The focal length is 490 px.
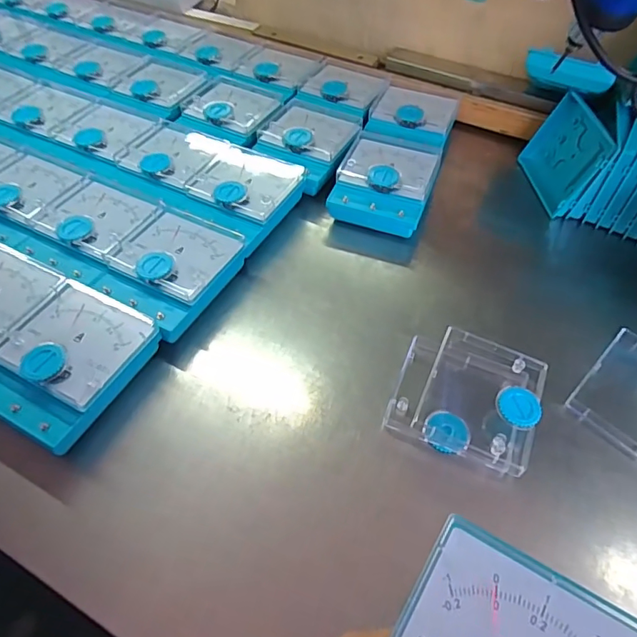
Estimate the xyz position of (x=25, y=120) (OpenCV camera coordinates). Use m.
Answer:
(-0.345, -0.235, 0.578)

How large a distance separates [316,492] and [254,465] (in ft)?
0.163

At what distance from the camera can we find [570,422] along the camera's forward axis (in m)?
0.392

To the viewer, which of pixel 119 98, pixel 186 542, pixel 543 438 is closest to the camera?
pixel 186 542

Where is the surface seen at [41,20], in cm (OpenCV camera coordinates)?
(-42.5, -45.9, 74.4)

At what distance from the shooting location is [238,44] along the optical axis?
68.5cm

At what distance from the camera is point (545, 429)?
388 millimetres

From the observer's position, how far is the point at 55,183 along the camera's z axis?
514 millimetres

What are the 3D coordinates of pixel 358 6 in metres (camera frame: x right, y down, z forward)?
(0.056, -0.438, 0.662)

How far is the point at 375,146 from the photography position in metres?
0.550

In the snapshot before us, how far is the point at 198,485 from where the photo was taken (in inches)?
14.45

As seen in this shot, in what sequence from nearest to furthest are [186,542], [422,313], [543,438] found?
[186,542] → [543,438] → [422,313]

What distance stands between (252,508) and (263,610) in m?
0.063

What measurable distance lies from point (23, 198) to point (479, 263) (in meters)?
0.468

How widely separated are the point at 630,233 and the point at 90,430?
21.46 inches

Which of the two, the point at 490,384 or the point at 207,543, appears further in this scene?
the point at 490,384

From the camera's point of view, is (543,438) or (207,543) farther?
(543,438)

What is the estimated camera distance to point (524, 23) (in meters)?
0.580

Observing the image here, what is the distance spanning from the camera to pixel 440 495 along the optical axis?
357 mm

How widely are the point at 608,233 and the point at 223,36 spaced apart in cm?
58.6

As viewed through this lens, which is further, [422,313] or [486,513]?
[422,313]

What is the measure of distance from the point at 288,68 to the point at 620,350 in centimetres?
52.5

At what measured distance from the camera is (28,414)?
1.211 ft
